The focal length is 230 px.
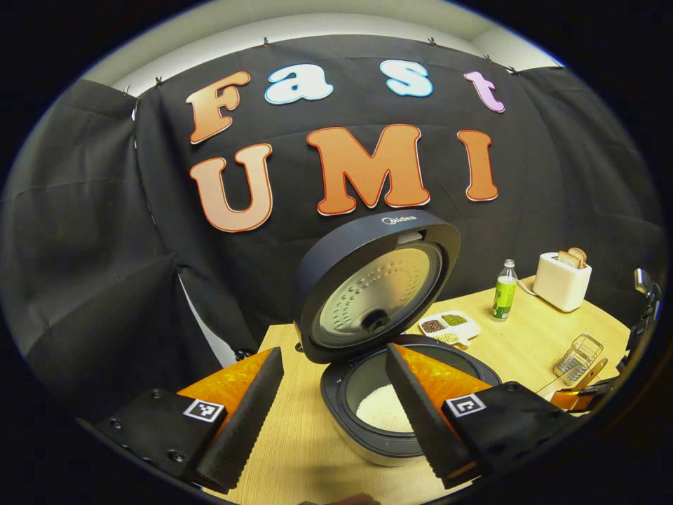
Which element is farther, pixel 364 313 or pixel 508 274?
pixel 508 274

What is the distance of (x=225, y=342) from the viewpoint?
3.157ft

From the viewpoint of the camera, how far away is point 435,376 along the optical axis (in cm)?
9.4

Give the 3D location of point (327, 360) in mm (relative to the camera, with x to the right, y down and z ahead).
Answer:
(-12, 186, 303)

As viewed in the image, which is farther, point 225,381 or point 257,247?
point 257,247

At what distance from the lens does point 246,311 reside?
0.881m

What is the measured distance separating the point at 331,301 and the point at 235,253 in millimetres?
610

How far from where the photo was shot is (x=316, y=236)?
2.253 feet

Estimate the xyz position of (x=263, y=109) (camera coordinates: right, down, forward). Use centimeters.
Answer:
(-23.1, -53.9, 57.2)

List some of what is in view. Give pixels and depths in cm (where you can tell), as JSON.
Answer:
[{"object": "cloth wall", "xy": [87, 231]}, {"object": "raised lid", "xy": [371, 291], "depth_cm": 26.4}]

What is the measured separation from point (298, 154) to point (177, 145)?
0.517m

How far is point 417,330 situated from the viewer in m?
0.592

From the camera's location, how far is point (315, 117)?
578 millimetres

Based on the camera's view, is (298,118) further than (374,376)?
Yes

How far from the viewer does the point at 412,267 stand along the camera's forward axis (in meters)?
0.269

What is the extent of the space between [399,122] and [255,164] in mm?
482

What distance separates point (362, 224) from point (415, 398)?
158 millimetres

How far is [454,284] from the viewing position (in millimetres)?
708
